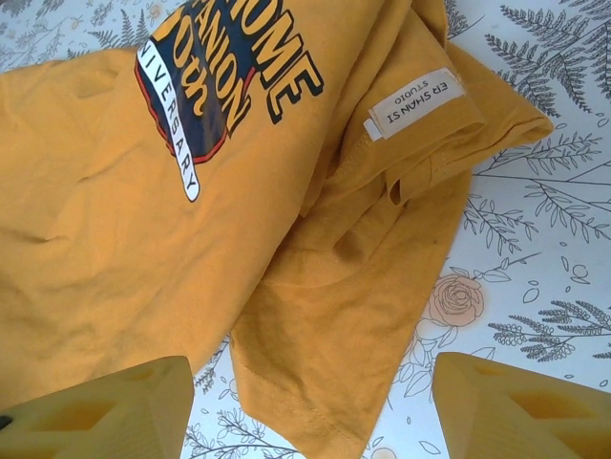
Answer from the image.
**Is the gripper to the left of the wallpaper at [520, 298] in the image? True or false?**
True.

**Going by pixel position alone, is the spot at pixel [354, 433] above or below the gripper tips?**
Below.

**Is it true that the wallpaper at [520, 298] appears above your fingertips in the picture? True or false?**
True.

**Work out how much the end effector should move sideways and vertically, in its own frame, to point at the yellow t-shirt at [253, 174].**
1.0 inches to the left, then 0.9 inches up.

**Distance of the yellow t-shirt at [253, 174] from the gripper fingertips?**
3.9 inches.

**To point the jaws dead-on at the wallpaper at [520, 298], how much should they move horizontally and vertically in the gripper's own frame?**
4.0 inches to the right, then 1.3 inches down.

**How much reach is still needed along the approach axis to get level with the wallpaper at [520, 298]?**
3.0 inches.

